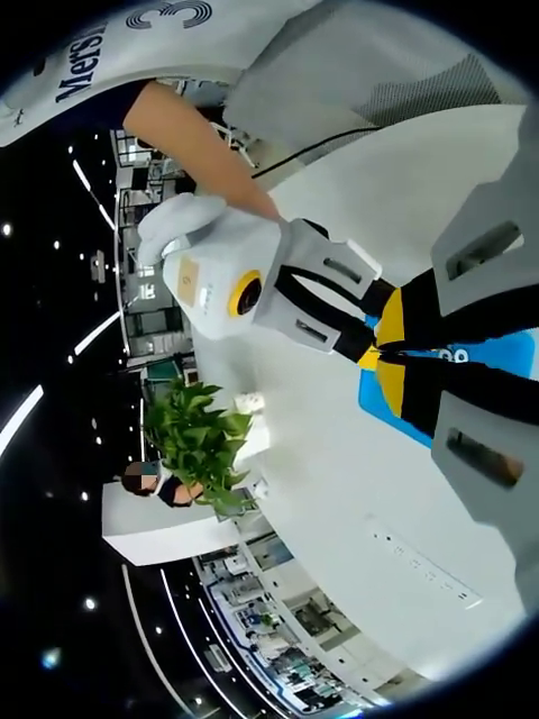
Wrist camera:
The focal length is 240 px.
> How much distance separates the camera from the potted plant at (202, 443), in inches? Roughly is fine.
21 inches
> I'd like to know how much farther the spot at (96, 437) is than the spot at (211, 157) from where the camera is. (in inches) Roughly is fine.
116 inches
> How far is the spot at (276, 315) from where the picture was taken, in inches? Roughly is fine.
7 inches
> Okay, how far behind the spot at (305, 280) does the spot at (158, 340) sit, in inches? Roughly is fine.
188 inches
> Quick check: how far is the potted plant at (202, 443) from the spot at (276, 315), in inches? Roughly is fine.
18 inches
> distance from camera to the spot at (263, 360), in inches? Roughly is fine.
24 inches
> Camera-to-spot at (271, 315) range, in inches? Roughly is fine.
7 inches
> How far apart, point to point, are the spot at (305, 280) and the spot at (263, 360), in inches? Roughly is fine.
11 inches
